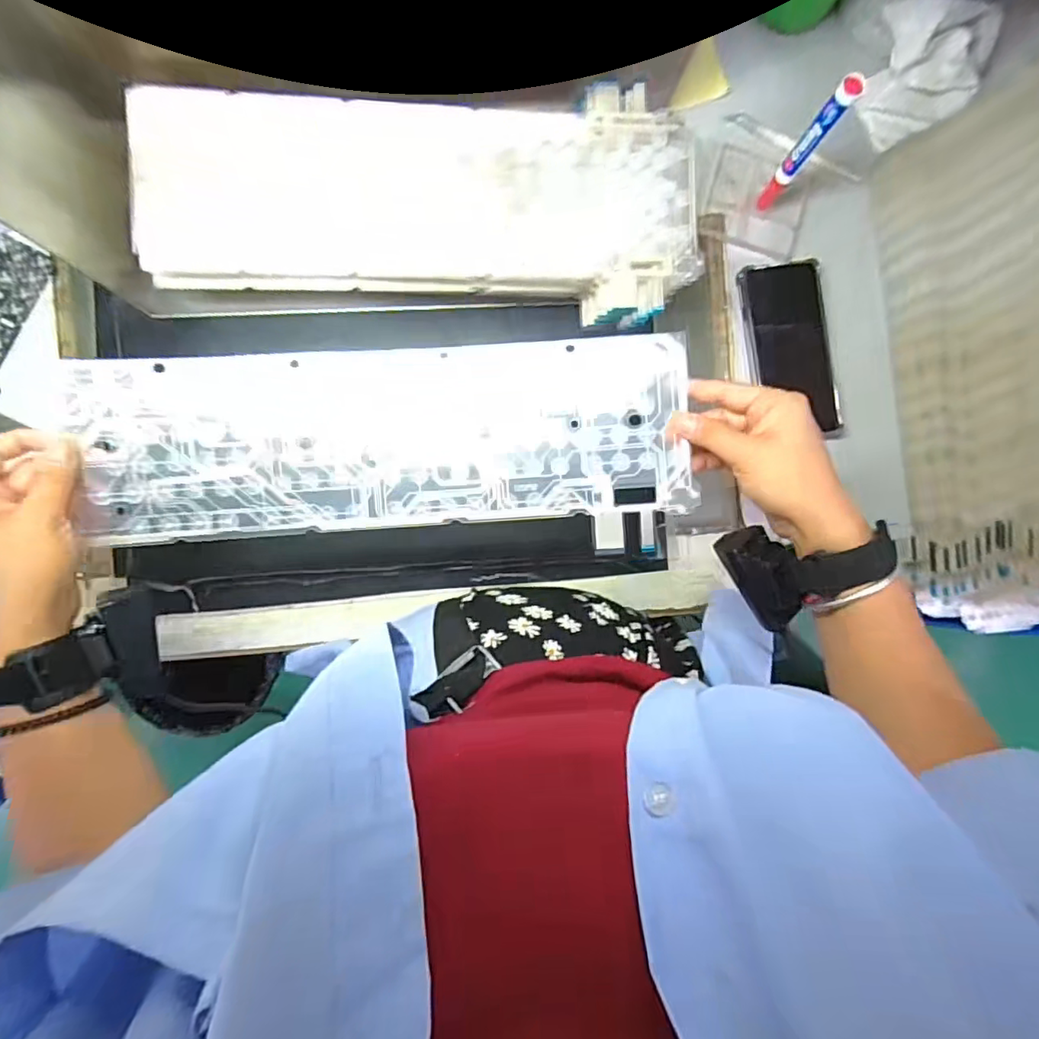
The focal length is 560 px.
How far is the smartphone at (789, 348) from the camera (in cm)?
52.9
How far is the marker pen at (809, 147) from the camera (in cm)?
45.8
